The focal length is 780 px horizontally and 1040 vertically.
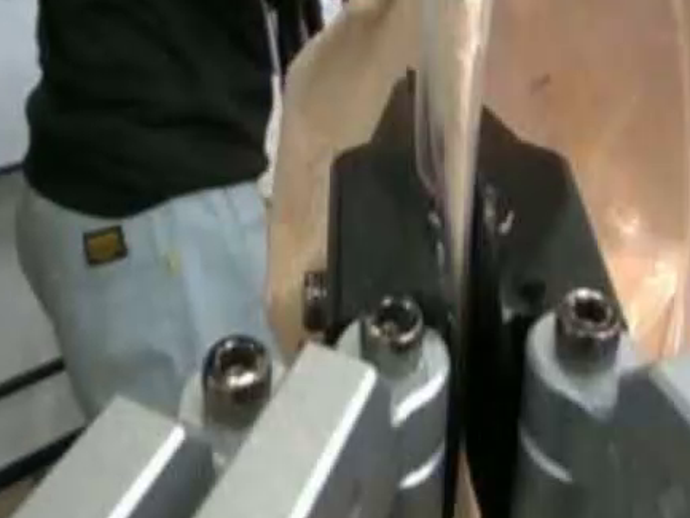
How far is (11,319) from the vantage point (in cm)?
264.9

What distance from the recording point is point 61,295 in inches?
38.51

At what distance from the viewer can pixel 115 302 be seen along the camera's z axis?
3.121 feet

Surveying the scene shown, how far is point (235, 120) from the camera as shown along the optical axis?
0.953m

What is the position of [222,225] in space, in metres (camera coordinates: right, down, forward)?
(-0.151, -0.033, 0.959)

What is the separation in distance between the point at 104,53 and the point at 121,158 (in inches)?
3.71

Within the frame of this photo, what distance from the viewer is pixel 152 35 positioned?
0.897 metres

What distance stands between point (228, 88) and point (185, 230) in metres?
0.139

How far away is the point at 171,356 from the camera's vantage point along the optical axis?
0.963 m

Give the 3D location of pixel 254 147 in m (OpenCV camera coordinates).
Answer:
(-0.116, -0.109, 0.986)

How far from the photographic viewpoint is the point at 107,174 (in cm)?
91.8

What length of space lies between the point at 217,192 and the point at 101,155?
0.140 metres

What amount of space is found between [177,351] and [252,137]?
217 mm

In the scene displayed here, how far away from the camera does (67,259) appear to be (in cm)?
96.0

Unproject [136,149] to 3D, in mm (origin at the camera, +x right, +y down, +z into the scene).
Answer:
(-244, -98, 907)

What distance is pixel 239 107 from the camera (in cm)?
96.0
